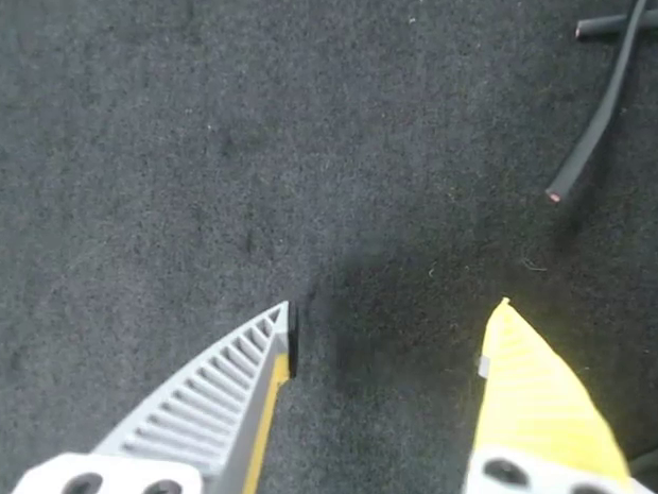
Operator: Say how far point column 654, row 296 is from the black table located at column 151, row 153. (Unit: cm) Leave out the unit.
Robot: 15.5
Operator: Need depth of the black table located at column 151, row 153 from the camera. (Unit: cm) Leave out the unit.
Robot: 14.7
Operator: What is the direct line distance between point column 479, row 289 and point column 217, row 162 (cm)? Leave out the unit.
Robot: 8.7
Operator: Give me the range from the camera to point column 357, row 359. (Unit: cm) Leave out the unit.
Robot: 14.6
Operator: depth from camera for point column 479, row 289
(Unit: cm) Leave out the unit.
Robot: 14.4
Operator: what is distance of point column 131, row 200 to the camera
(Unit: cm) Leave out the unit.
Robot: 14.8
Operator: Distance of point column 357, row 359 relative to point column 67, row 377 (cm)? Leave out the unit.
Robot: 9.0
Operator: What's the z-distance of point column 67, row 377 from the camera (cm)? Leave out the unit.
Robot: 15.0
